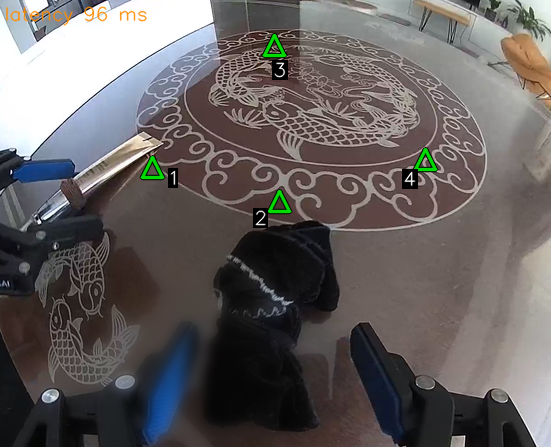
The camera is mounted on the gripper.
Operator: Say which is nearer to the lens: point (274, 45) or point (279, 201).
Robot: point (279, 201)
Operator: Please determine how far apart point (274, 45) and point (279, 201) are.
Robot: approx. 10.2 in
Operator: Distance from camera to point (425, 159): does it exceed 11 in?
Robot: no
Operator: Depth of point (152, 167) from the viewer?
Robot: approx. 7.8 in
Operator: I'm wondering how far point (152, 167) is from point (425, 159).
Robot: approx. 8.5 in
